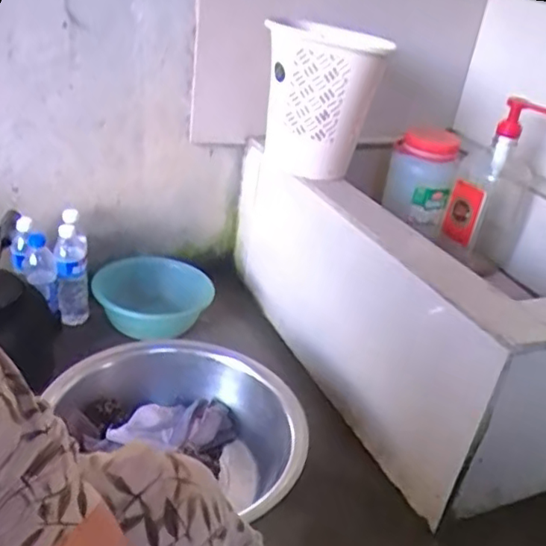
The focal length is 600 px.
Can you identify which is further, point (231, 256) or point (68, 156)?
point (231, 256)

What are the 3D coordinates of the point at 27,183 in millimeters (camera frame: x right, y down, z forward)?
(-524, -192, 1282)

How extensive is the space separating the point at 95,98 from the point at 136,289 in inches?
16.70

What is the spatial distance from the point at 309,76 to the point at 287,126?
0.106 metres

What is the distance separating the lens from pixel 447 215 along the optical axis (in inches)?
56.64

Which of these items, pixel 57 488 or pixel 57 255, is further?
pixel 57 255

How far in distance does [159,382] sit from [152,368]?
0.028 m

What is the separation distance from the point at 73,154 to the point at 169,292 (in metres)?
0.366

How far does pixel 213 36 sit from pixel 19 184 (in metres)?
0.514

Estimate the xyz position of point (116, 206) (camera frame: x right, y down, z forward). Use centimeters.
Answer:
(-36.8, -15.5, 140.9)

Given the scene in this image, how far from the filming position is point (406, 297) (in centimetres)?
96.9

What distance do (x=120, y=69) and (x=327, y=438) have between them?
848 mm

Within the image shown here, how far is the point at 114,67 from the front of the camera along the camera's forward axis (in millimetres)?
1235

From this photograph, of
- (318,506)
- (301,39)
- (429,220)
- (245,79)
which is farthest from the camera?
(429,220)

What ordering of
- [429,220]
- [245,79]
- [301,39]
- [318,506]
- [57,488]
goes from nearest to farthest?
[57,488] < [318,506] < [301,39] < [245,79] < [429,220]

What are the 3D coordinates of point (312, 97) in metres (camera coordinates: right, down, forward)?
(0.076, -0.334, 1.137)

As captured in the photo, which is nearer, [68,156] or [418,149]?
[68,156]

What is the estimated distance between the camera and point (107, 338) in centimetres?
134.4

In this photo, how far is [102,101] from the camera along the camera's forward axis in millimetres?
1266

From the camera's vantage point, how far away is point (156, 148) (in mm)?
1380

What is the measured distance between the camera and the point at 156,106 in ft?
4.318

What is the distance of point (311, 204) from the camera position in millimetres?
1196

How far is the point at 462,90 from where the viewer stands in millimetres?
1250
